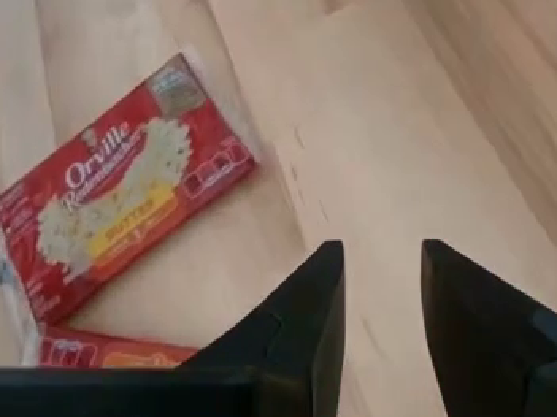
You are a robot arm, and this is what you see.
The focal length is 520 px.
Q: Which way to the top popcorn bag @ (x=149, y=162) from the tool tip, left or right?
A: Hmm, left.
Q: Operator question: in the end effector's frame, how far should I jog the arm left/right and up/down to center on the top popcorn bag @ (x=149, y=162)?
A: Shift 12.3 cm left and 4.7 cm down.
